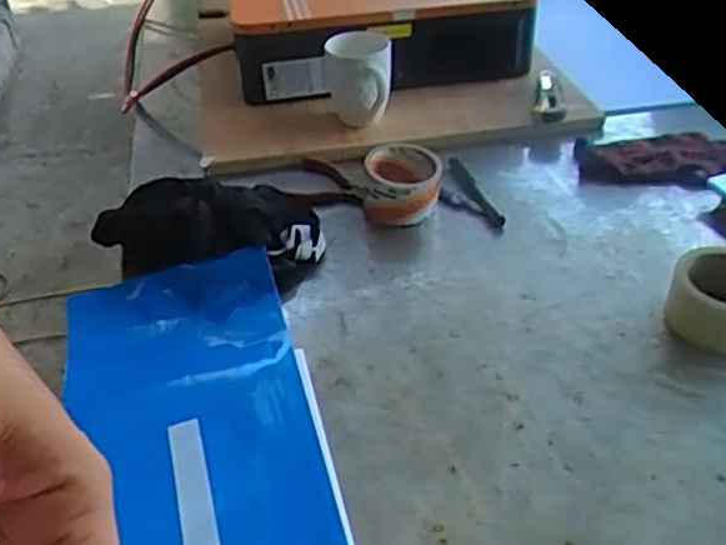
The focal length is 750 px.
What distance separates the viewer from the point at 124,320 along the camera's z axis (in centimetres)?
73.2

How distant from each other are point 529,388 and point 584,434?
60 millimetres

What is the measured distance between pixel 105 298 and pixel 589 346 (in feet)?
1.503

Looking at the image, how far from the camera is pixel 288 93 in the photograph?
102.7 centimetres

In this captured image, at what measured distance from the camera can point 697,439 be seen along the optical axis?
58.3 cm

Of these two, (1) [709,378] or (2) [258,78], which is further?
(2) [258,78]

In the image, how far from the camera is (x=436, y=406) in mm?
619

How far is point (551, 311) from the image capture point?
2.325 feet

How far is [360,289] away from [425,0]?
1.413 feet

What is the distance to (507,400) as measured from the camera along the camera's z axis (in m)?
0.620

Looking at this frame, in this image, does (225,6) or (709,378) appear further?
(225,6)

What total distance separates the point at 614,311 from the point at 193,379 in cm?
39.7

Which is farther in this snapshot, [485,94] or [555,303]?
[485,94]

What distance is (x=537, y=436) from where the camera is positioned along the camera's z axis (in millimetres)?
586

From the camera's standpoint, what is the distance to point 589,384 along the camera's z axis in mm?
632

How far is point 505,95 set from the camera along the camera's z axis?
1.061 m

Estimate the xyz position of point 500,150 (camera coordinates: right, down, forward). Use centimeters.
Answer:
(17.5, -15.5, 95.6)

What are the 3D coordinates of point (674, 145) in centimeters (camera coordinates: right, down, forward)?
(37.7, -15.4, 91.1)

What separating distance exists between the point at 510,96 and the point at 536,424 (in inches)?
23.55

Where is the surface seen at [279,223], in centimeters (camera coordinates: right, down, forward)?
(-8.5, -5.0, 76.9)

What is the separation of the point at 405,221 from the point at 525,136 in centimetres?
23.5

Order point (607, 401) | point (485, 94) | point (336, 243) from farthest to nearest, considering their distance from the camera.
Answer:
1. point (485, 94)
2. point (336, 243)
3. point (607, 401)

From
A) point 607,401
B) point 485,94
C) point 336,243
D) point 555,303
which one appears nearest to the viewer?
point 607,401
